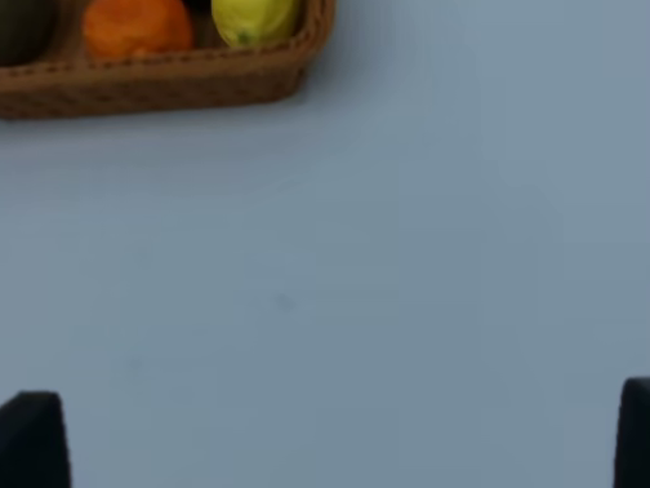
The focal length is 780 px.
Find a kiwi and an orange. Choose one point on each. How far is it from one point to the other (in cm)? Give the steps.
Kiwi: pixel (13, 16), depth ≈ 58.5 cm
Orange: pixel (137, 18), depth ≈ 53.3 cm
Gap in the image plane ≈ 10.4 cm
Depth gap = 58.5 - 53.3 = 5.2 cm
Distance = √(gap in the image plane² + depth gap²) = √(10.4² + 5.2²) = 11.6 cm
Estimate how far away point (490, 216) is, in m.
0.478
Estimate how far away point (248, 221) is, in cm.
49.5
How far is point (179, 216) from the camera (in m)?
0.503
